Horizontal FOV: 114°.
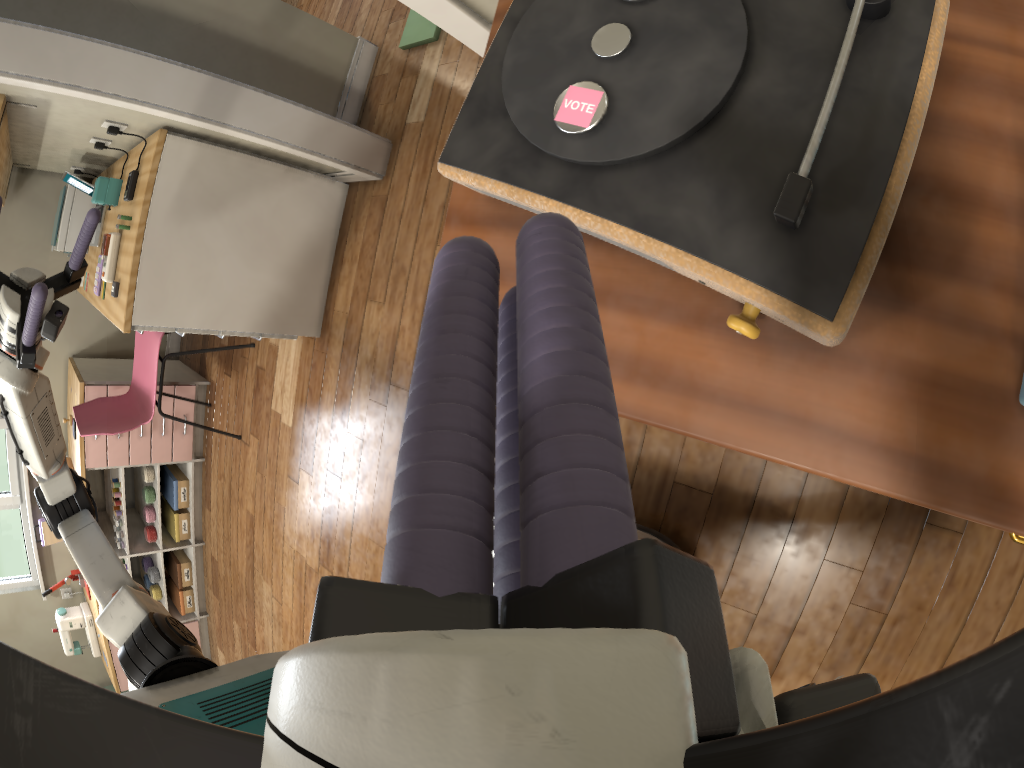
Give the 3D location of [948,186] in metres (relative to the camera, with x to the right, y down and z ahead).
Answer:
(0.309, -0.140, 0.255)

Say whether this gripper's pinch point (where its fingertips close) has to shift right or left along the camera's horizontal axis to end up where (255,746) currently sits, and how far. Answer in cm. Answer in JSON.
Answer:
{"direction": "left", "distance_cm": 2.9}

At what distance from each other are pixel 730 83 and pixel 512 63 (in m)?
0.182

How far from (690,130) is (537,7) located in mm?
188

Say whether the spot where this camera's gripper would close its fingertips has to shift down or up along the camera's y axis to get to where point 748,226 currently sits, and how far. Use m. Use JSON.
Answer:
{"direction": "up", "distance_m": 0.061}

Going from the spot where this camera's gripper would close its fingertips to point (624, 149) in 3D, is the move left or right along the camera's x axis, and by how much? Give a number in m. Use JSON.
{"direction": "right", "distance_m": 0.074}

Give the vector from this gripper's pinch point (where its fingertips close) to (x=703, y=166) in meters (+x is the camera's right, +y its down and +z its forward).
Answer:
(0.120, -0.104, 0.155)

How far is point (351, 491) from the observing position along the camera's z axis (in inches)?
68.72

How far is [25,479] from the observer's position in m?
2.014

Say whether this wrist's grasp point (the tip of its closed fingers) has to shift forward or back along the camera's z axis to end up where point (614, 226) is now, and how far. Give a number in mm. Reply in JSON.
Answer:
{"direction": "forward", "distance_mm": 195}

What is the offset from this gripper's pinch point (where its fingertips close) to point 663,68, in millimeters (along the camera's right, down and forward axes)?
(101, -179, 156)

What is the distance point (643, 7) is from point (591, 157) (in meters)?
0.130

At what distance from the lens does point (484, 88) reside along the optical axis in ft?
1.290

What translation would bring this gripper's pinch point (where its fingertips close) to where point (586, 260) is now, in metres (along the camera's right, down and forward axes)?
(0.016, 0.006, -0.025)

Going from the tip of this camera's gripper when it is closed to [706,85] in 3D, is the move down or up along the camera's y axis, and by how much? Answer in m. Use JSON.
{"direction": "up", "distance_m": 0.158}

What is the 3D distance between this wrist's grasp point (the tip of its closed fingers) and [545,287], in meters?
0.040

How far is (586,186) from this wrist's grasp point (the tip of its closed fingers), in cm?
23.4

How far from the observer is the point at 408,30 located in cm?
158.5

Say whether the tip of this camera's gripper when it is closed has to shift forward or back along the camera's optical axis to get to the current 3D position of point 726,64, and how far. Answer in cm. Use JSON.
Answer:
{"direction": "forward", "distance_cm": 13.1}

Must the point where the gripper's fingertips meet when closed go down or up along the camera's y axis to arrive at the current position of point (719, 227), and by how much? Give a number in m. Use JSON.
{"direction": "up", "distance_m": 0.062}
